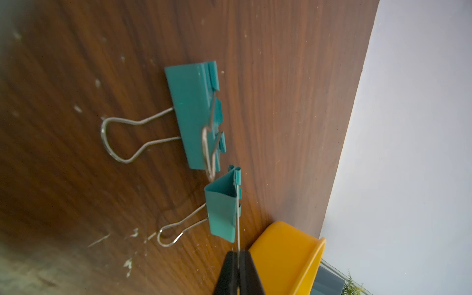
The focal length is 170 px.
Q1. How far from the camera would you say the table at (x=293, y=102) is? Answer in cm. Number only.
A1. 18.3

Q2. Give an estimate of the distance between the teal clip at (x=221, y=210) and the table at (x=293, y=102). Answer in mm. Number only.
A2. 138

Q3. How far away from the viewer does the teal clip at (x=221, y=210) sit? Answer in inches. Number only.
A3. 4.3

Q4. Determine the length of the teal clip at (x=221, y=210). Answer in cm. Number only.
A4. 4.7

